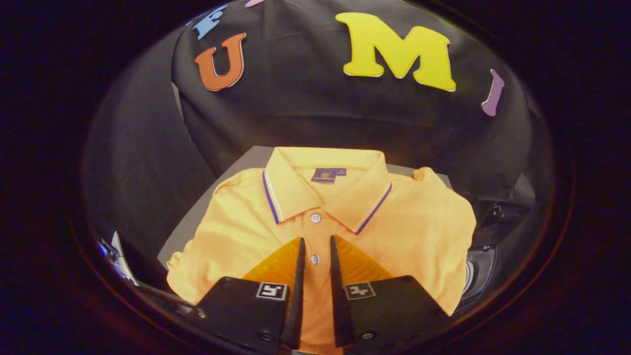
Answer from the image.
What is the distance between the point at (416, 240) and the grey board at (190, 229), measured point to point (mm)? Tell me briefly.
It comes to 259 mm.

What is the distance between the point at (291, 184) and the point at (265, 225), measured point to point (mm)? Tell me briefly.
It comes to 63 mm.

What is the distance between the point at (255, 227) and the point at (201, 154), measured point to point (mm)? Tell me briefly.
It comes to 890 mm.

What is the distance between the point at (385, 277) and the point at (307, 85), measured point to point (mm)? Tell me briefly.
It comes to 564 mm.

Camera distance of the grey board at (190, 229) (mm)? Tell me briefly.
About 138 mm from the camera.

